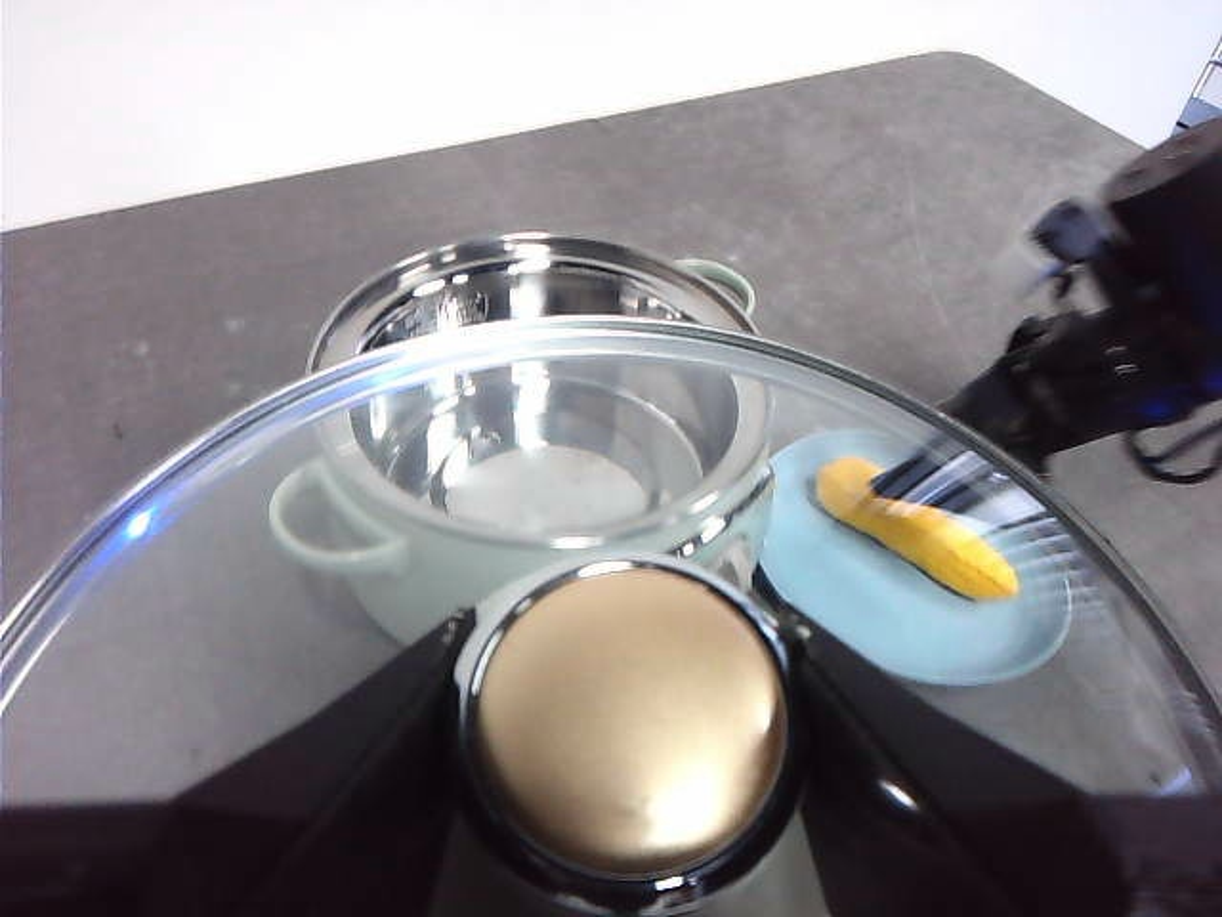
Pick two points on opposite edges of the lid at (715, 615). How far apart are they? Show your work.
True size: about 19.8 cm
Edges: (24, 599), (1165, 626)
Size in pixels = sqrt((1165 - 24)^2 + (626 - 599)^2) = 1141 px
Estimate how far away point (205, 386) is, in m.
0.611
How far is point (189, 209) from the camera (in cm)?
76.2
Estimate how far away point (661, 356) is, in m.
0.212
